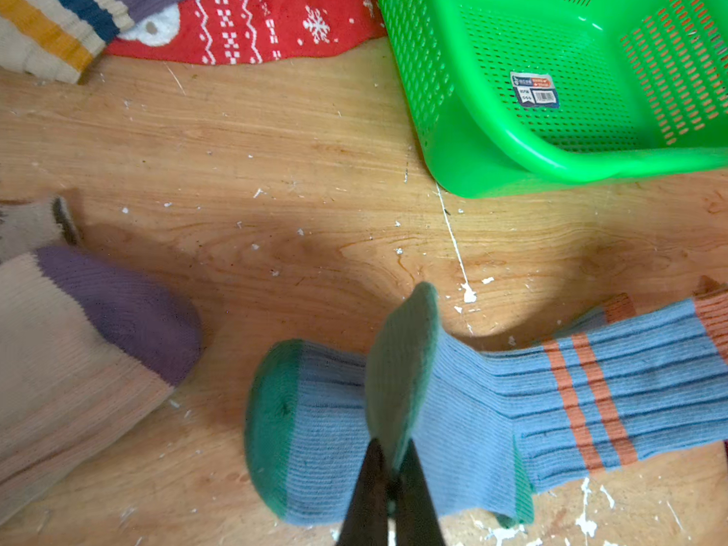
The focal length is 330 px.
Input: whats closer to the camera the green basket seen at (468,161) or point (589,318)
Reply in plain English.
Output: Looking at the green basket seen at (468,161) and point (589,318), the camera sits closer to the green basket seen at (468,161).
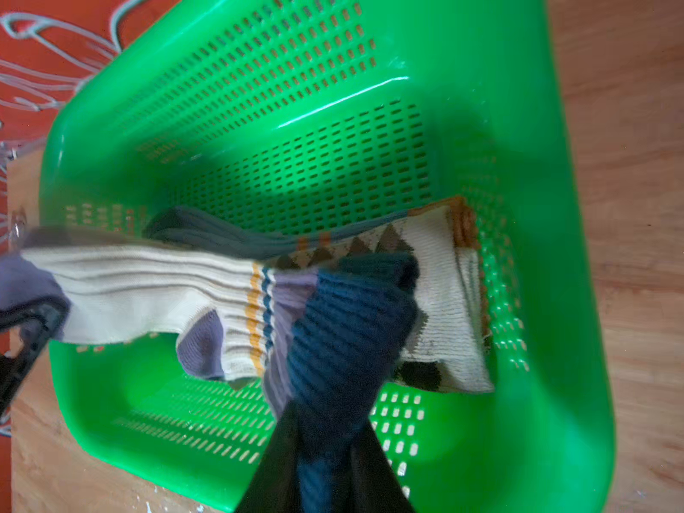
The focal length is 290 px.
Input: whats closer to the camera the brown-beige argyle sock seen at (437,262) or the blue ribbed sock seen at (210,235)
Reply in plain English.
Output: Looking at the brown-beige argyle sock seen at (437,262) and the blue ribbed sock seen at (210,235), the camera sits closer to the brown-beige argyle sock.
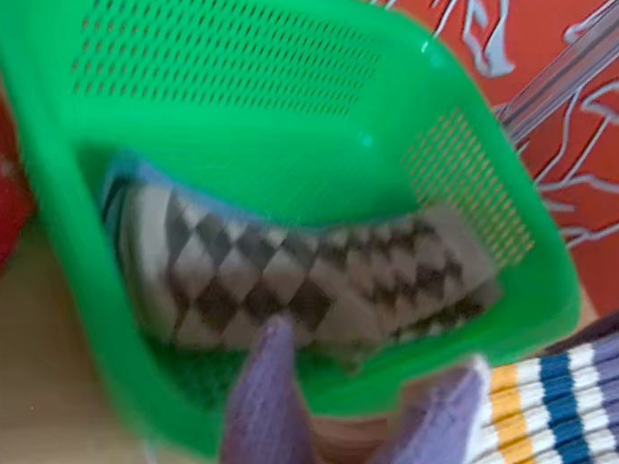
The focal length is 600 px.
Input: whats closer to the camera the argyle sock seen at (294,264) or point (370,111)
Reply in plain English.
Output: Looking at the argyle sock seen at (294,264) and point (370,111), the camera sits closer to the argyle sock seen at (294,264).
